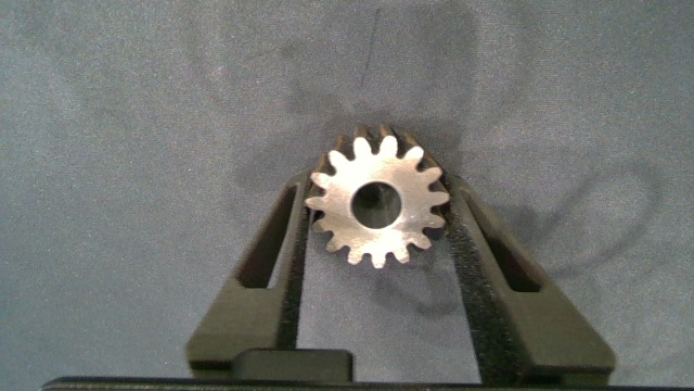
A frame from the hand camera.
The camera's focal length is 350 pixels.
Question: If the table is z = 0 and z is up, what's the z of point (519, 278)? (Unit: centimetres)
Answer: roughly 5.0 cm

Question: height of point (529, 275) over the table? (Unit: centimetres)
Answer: roughly 5.3 cm

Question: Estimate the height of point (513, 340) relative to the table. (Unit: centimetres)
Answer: roughly 6.9 cm

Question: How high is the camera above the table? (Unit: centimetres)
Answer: roughly 12.3 cm

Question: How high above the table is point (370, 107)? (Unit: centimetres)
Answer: roughly 0.0 cm

